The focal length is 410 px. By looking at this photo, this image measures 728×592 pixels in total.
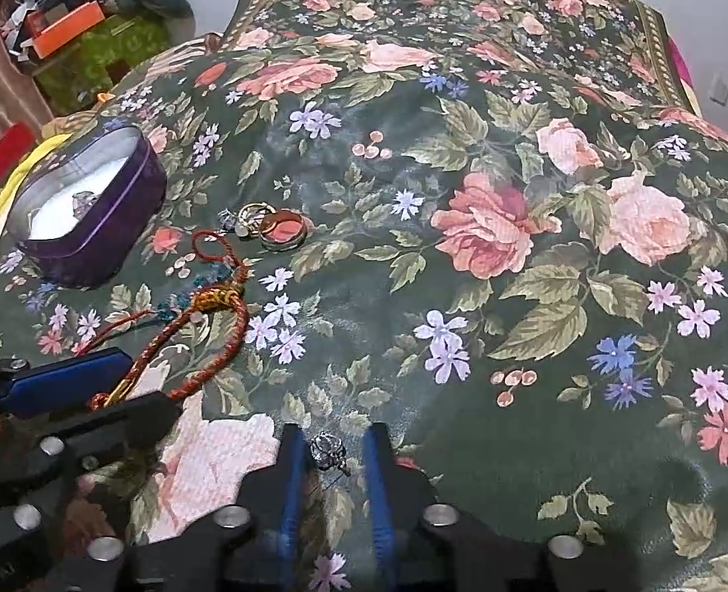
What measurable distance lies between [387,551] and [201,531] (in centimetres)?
3.6

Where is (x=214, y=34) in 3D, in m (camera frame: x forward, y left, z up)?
(0.818, 0.346, 0.661)

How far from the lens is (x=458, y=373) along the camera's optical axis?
0.410 ft

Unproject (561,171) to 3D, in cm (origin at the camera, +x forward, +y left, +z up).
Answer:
(16.6, -9.0, 5.8)

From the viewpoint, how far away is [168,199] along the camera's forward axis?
0.667ft

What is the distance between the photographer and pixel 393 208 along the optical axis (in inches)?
6.93

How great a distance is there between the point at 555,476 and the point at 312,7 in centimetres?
63.4

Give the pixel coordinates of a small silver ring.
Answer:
(327, 450)

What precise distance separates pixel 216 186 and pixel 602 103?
22.1 centimetres

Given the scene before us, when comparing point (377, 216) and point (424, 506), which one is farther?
point (377, 216)

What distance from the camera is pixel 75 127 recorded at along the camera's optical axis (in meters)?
0.699

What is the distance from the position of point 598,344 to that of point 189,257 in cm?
16.1

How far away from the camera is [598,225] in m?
0.135

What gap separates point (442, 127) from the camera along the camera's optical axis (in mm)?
184

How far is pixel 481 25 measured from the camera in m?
0.446

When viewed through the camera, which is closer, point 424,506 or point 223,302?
point 424,506

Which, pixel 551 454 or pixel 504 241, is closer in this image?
pixel 551 454

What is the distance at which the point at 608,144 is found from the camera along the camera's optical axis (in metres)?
0.170
